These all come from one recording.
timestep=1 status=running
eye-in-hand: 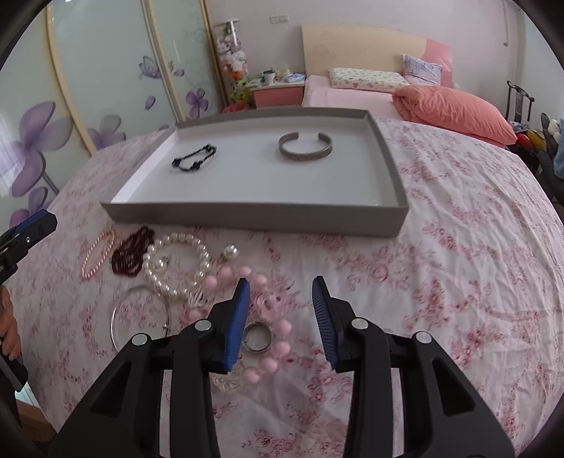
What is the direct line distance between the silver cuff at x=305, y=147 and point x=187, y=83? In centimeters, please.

170.5 centimetres.

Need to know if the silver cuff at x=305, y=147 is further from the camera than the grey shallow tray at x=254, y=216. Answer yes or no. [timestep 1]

Yes.

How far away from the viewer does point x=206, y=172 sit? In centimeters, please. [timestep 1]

25.3 centimetres.

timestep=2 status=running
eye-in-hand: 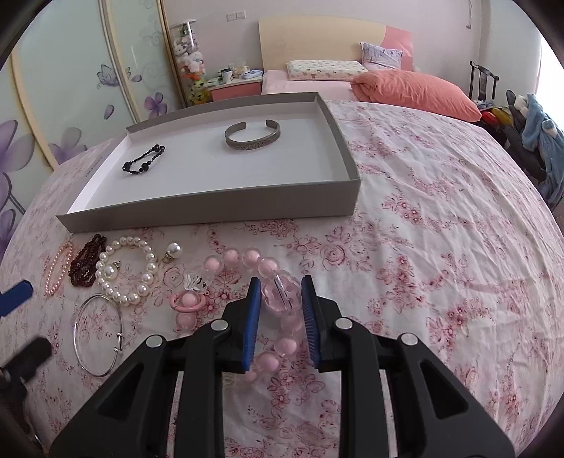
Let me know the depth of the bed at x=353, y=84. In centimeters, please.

116.0 centimetres.

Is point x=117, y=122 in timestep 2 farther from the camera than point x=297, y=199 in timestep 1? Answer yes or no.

Yes.

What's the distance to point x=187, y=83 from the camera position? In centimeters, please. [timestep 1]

133.8 centimetres.

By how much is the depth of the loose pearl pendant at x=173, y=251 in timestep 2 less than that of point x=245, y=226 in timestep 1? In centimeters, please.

3.7 centimetres.

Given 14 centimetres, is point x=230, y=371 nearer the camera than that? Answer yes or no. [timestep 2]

Yes.

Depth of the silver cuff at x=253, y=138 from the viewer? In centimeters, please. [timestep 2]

24.1 centimetres.

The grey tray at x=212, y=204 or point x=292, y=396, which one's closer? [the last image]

Point x=292, y=396.

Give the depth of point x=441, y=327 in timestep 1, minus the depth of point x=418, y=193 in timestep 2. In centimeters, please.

-6.1 centimetres.

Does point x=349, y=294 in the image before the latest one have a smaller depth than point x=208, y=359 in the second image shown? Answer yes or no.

No.

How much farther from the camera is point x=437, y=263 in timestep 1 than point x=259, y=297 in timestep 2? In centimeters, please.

3.6 centimetres.

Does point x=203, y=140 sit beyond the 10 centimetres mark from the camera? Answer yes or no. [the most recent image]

Yes.

